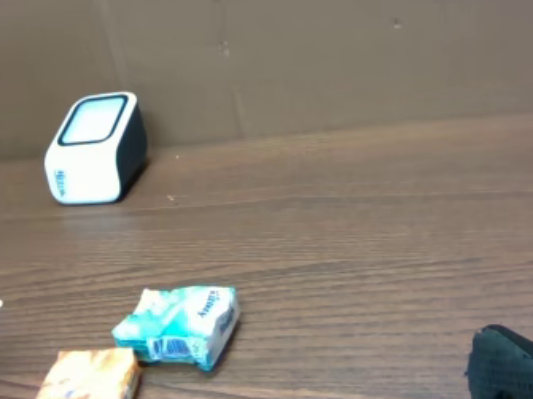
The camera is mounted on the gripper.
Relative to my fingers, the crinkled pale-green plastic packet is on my left.
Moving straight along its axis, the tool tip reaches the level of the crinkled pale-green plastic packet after 7 inches.
